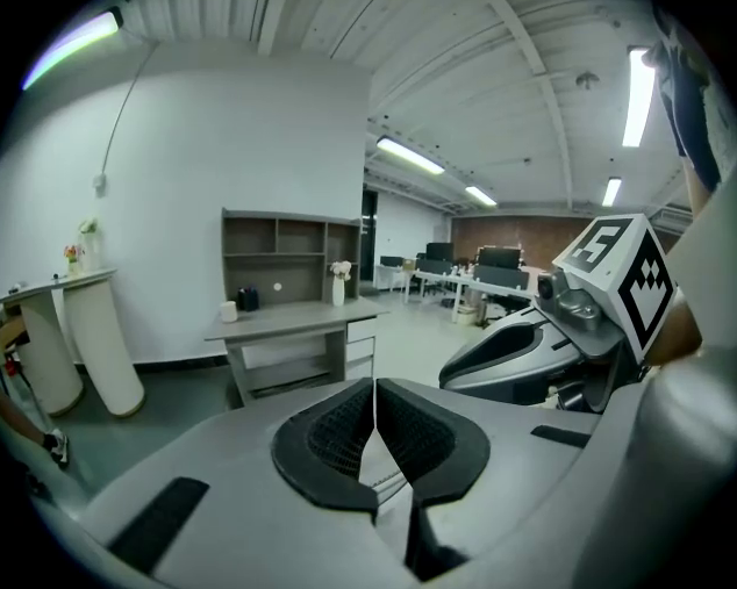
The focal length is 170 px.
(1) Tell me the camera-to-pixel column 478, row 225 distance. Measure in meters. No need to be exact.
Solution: 4.6 meters
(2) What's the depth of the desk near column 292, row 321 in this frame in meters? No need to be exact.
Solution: 0.9 meters
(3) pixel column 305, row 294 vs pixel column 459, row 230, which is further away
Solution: pixel column 459, row 230
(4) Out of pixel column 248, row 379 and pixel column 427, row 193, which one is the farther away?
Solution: pixel column 427, row 193
